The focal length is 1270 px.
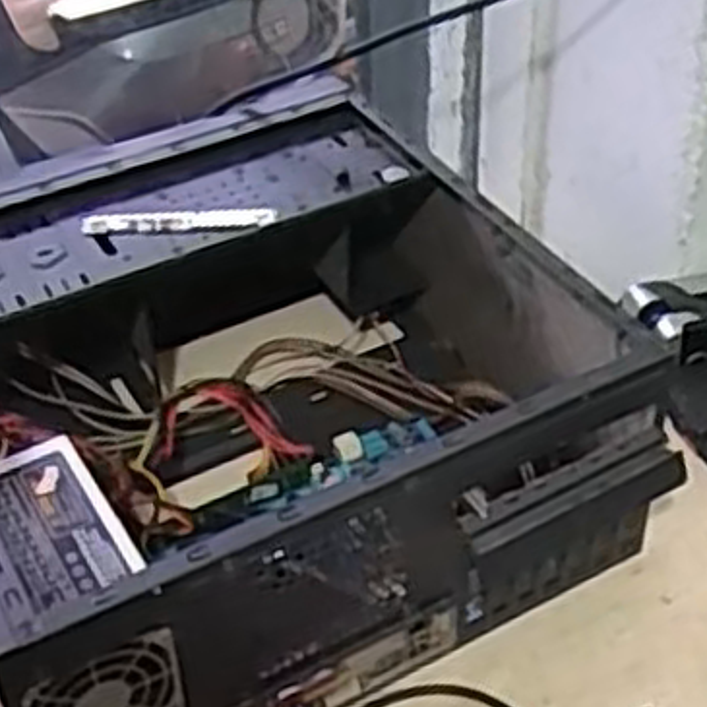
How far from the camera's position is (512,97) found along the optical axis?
1052 mm

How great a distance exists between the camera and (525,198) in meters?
1.098

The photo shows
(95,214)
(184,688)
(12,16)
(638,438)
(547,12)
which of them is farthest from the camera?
(12,16)

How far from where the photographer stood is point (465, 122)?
1105 millimetres

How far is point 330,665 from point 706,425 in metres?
0.319

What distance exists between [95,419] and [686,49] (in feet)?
1.570

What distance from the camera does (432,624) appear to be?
0.761 m

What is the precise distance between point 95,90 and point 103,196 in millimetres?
1209

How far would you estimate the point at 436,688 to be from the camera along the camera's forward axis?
0.769 metres

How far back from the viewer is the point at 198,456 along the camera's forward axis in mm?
902

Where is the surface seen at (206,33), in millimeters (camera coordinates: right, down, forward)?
(-234, -507, 1992)

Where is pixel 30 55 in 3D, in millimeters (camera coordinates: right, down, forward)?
(-497, -458, 1936)

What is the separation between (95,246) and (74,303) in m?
0.047

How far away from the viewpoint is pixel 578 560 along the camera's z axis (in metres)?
0.811

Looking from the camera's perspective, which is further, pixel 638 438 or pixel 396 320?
pixel 396 320

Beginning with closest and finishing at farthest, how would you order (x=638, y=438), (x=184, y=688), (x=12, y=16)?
(x=184, y=688), (x=638, y=438), (x=12, y=16)

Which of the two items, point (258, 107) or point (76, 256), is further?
point (258, 107)

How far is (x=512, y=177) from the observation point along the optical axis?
110.3 centimetres

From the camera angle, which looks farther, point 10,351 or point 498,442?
point 10,351

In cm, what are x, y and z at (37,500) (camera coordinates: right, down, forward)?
(-16.4, 7.6, 66.9)

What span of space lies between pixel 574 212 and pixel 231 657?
0.517m

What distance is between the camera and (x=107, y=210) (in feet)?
2.816

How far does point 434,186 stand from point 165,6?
1.187 meters
